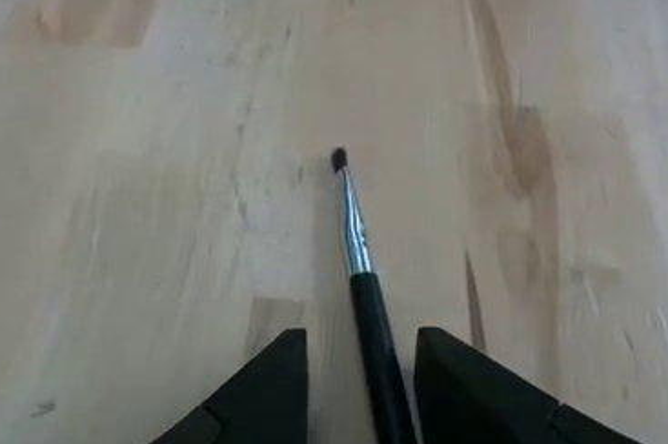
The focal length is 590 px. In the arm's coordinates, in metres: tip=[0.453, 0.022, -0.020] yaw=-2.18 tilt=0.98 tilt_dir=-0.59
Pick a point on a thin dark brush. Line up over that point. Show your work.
Thin dark brush: at (366, 310)
Going straight down, the gripper lands at: (374, 361)
Gap right in the picture ≈ -0.002 m
Gap up in the picture ≈ 0.006 m
Picture right, in the arm's axes = (cos(yaw), sin(yaw)) = (cos(-2.18), sin(-2.18)) = (-0.572, -0.820)
Picture up, in the arm's axes = (-sin(yaw), cos(yaw)) = (0.820, -0.572)
Move = gap right * picture right + gap up * picture up = -0.002 * (-0.572, -0.820) + 0.006 * (0.820, -0.572) = (0.006, -0.002) m
Goal = tip + move = (0.453, 0.022) + (0.006, -0.002) = (0.459, 0.020) m
Length of the move = sqrt(0.006^2 + (-0.002)^2) = 0.006 m
Lined up already (within 0.02 m)? 0.006 < 0.02, so yes
